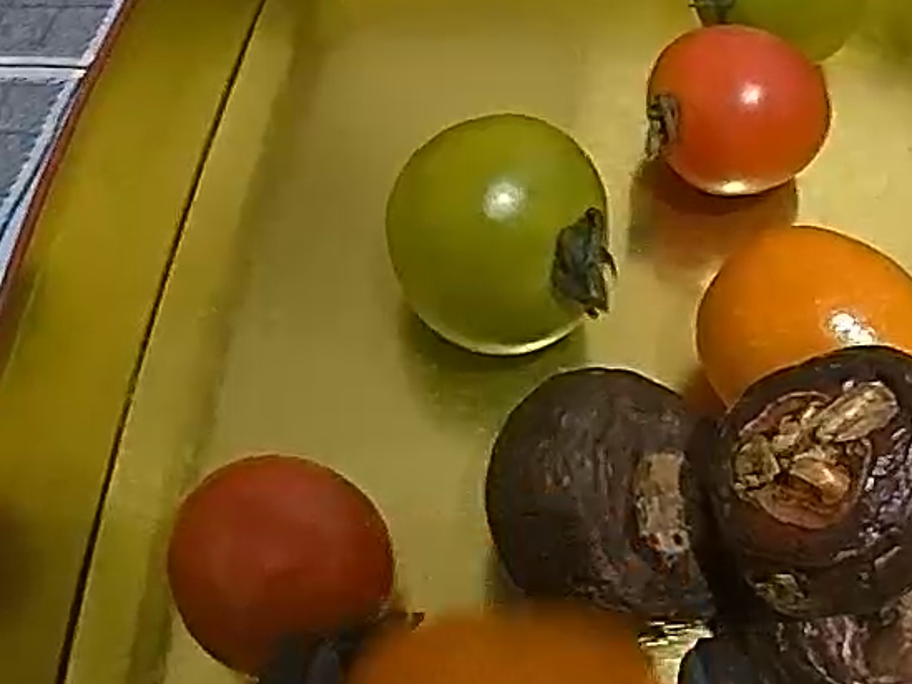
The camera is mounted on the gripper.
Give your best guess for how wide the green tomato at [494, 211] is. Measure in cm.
Roughly 3.3 cm.
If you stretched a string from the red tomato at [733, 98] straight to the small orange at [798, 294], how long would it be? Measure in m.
Roughly 0.045 m.
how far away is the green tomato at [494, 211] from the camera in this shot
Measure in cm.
Roughly 14.7 cm.
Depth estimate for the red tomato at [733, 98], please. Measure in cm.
Roughly 16.8 cm.
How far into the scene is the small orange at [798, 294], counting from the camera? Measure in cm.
Roughly 14.2 cm.
